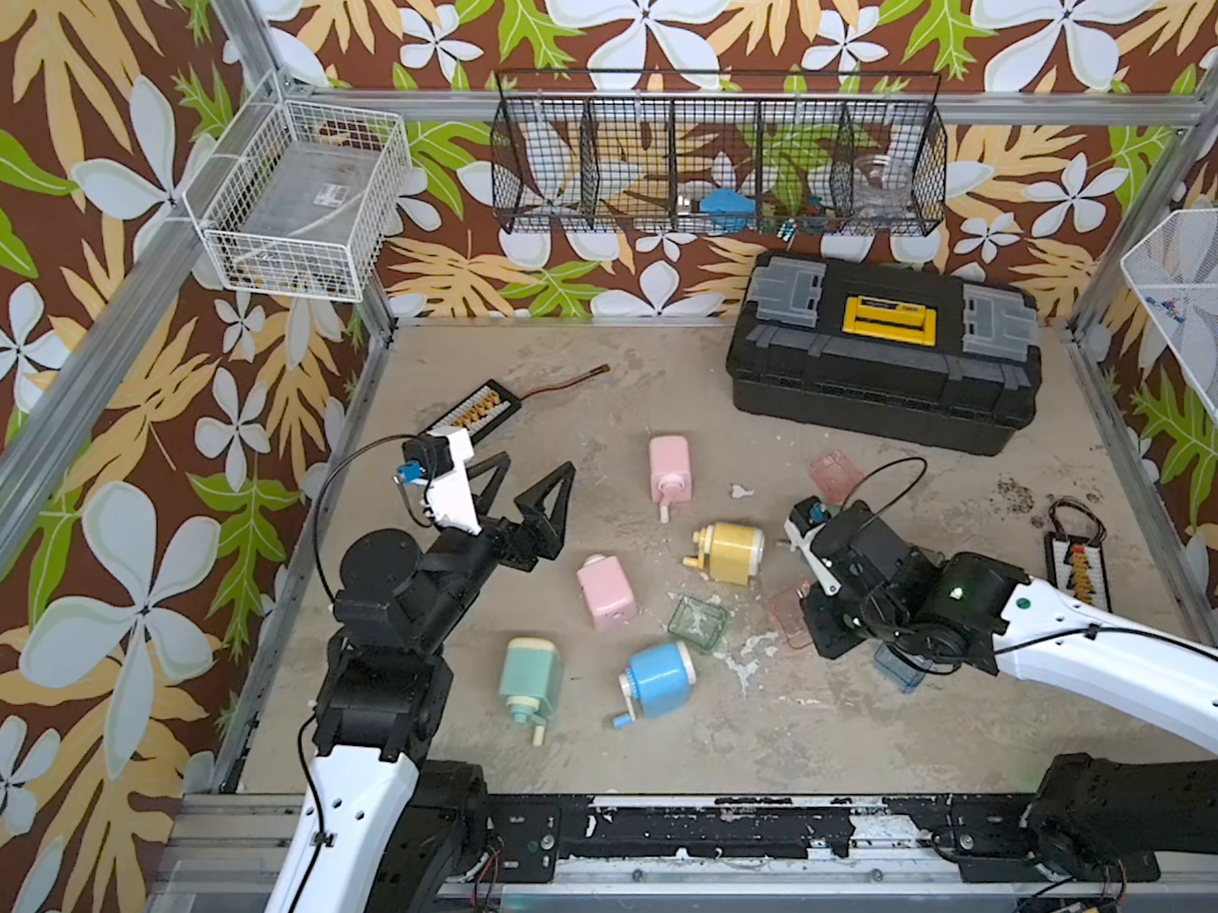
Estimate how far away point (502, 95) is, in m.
0.922
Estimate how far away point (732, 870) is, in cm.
74.4
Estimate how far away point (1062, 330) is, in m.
1.253
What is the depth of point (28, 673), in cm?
59.0
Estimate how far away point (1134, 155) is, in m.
1.027
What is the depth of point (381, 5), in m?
0.862
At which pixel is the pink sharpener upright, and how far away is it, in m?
(668, 454), 0.972 m
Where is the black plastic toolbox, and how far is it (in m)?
(922, 355), 0.951 m
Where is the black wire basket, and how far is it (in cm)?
(737, 155), 100.2 cm
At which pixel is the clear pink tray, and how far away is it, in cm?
(835, 473), 104.1 cm
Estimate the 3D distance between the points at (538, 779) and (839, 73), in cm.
91.3
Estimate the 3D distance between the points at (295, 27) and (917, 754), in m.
1.124
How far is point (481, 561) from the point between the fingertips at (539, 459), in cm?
12.0
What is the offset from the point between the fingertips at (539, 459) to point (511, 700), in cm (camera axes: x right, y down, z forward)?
-4.6, 26.6, 7.5
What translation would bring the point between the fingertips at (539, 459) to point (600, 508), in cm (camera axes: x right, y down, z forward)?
2.0, 9.4, 29.9
